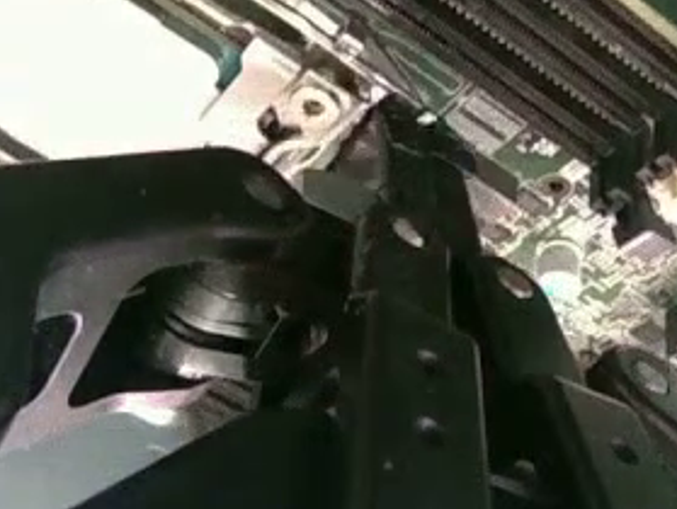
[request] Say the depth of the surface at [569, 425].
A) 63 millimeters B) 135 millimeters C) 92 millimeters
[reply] C
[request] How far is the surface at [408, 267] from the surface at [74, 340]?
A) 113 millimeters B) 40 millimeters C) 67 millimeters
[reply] B
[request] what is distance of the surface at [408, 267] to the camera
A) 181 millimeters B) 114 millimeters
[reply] B
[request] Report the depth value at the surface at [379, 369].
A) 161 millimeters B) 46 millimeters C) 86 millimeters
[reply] C
